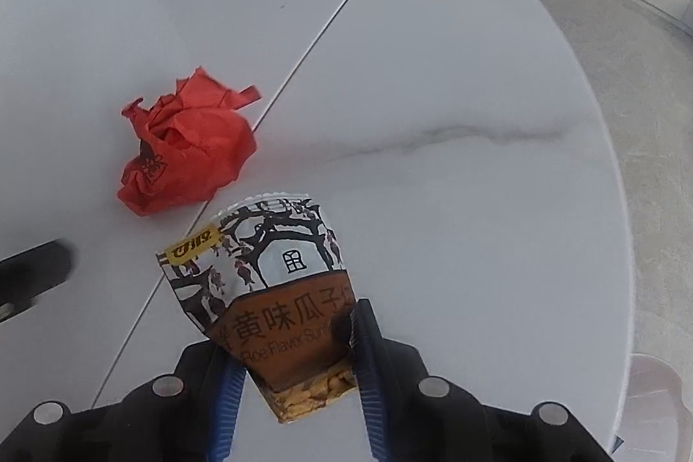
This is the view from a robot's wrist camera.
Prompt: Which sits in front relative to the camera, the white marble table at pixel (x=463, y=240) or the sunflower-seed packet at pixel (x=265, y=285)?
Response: Pretty sure it's the sunflower-seed packet.

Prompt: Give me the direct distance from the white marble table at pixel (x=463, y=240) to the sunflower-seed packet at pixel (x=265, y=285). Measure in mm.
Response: roughly 110 millimeters

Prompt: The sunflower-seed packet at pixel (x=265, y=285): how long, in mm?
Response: Maybe 64 millimeters.

